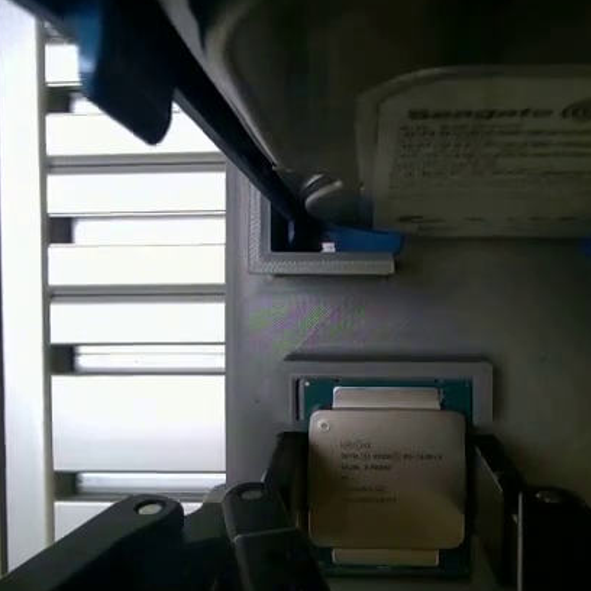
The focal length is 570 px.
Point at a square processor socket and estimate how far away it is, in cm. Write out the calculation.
Pixel: (386, 470)
Edge pixels: (386, 410), (386, 548)
Size in pixels = 548 - 410 = 138 px
Actual size ~ 3.3 cm
Distance from the camera = focal length * actual size / size in pixels = 570 * 3.3 / 138 = 13.6 cm
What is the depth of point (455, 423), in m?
0.14
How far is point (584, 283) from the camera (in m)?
0.16
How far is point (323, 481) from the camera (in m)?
0.14
